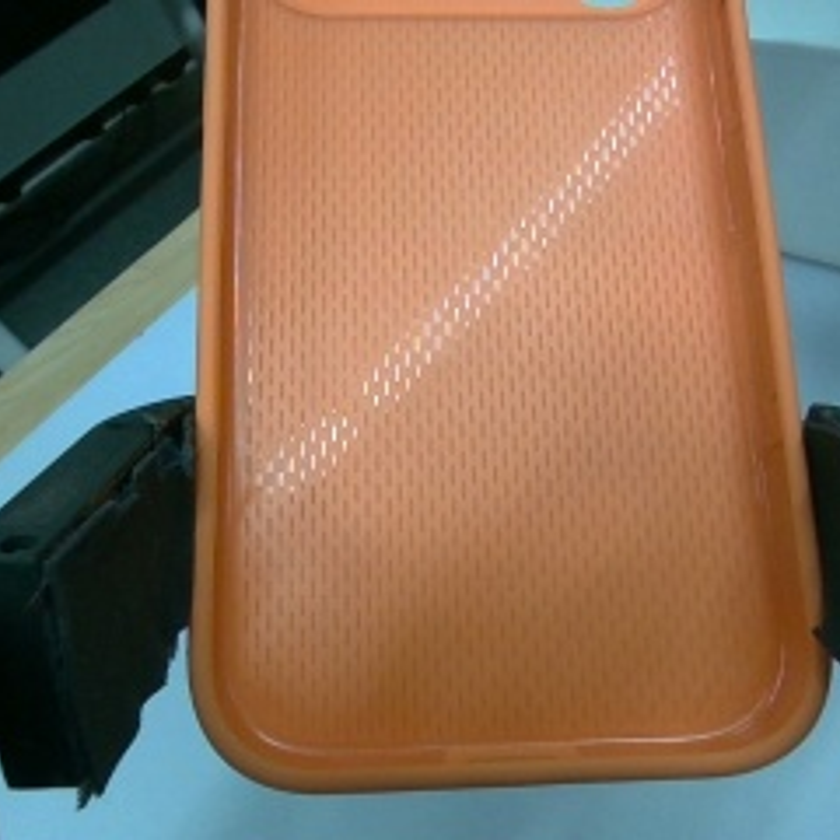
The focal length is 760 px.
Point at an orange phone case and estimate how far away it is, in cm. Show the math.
Position in the image: (491, 435)
Opposite edges: (201, 397), (792, 397)
Apparent size = 792 − 201 = 591 px
Actual size ≈ 6.8 cm
Depth = focal length × actual size ÷ apparent size = 760 × 6.8 ÷ 591 = 8.7 cm
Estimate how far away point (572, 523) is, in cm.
9.0
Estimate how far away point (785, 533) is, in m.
0.087
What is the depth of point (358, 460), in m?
0.090
